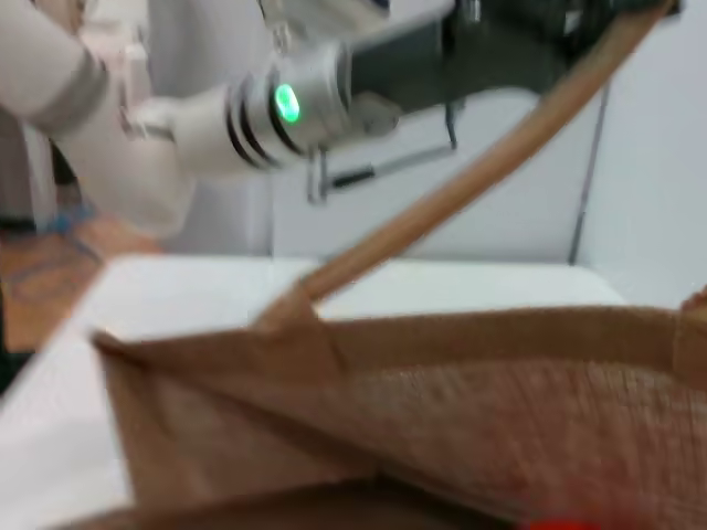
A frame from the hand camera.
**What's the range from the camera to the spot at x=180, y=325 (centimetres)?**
Somewhere near 68.7 centimetres.

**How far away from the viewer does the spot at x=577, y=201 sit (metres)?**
0.879 metres or so.

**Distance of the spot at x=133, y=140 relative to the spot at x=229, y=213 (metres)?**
roughly 0.463 metres

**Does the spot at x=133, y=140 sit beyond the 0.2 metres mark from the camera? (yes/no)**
yes

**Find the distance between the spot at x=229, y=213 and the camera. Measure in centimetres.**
I'd estimate 88.1 centimetres.

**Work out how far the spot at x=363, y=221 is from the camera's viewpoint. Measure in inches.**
34.7 inches.

